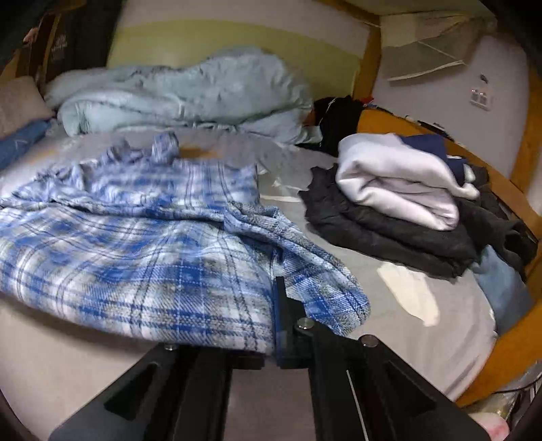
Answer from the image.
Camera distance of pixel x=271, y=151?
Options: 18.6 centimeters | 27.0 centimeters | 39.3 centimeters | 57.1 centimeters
57.1 centimeters
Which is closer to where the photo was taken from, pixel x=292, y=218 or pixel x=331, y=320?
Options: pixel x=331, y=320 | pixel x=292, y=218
pixel x=331, y=320
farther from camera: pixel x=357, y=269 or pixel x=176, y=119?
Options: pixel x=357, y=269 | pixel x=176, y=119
pixel x=176, y=119
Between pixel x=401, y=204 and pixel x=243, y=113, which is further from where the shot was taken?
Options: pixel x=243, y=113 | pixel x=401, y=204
pixel x=243, y=113
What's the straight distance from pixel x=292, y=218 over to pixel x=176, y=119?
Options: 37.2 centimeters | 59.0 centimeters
59.0 centimeters
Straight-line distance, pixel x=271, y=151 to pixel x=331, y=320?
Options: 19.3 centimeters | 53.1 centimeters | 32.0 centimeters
53.1 centimeters
